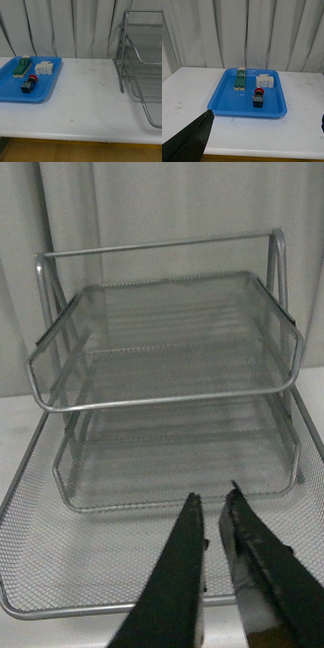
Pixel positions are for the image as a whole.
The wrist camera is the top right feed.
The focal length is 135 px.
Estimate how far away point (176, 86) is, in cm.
58.9
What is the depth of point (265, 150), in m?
0.351
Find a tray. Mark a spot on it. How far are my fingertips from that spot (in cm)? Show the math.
Where the fingertips would meet: pixel (265, 111), depth: about 10.2 cm
Tray: pixel (226, 106), depth: about 48.9 cm
Forward = object depth - fingertip depth = 48.9 - 10.2 = 38.7 cm
Right of the fingertips: about -10.6 cm
Down from the fingertips: about 6.4 cm
Straight-line distance = sqrt(forward^2 + right^2 + down^2) = sqrt(38.7^2 + (-10.6)^2 + 6.4^2) = 40.6 cm
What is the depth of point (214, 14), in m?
0.583
